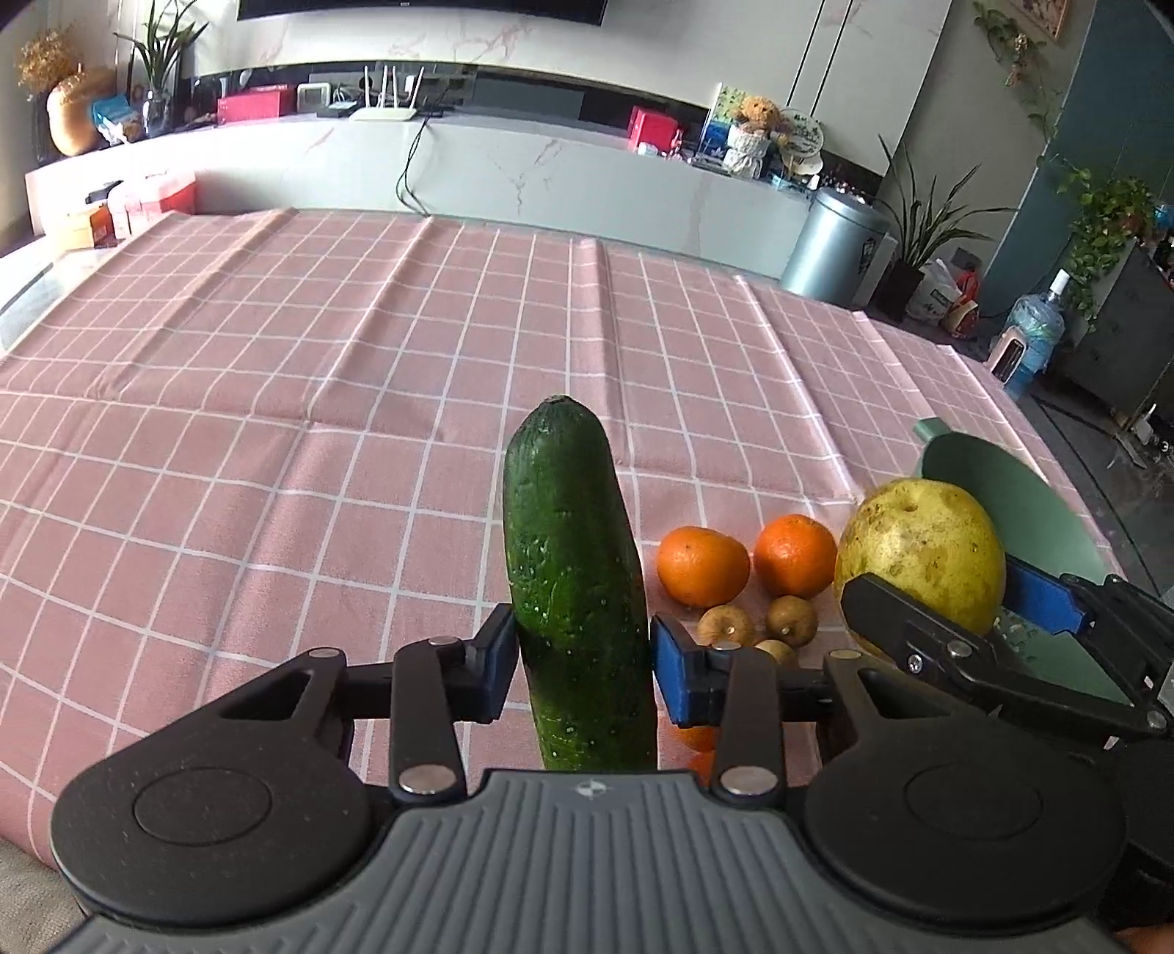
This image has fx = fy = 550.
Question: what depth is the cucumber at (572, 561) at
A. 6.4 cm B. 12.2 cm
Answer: B

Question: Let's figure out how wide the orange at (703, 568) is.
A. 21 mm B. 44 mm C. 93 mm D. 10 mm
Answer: B

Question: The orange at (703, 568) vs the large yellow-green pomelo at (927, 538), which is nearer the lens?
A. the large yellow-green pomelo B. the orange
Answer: A

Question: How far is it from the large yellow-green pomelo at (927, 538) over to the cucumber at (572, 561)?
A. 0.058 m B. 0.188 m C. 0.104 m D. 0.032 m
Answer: C

